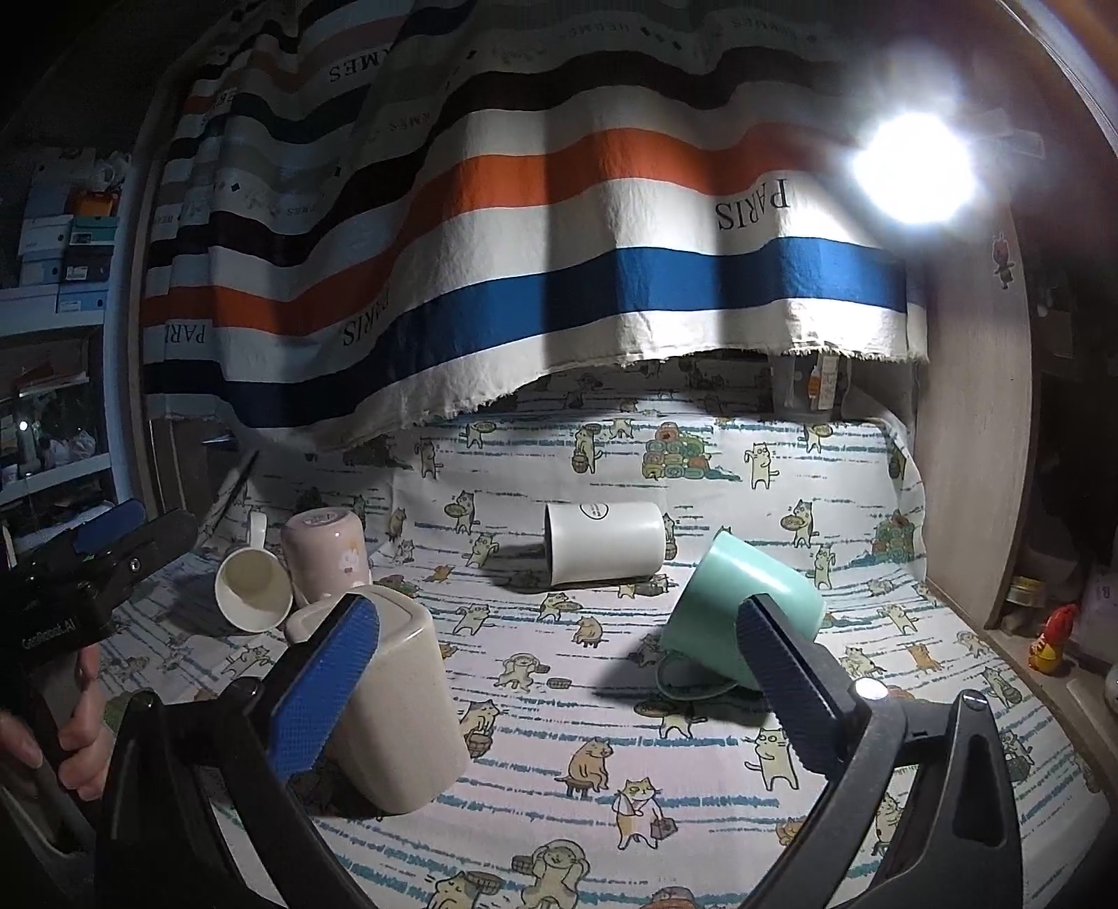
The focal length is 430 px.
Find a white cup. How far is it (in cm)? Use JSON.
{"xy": [592, 541], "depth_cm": 38.6}
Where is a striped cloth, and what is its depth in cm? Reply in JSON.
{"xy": [557, 184], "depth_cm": 38.1}
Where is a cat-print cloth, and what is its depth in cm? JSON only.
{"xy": [595, 790], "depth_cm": 17.7}
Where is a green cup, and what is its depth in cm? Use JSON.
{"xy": [700, 629], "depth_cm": 23.5}
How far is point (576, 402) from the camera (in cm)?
55.6
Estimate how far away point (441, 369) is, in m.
0.384
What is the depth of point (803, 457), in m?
0.420
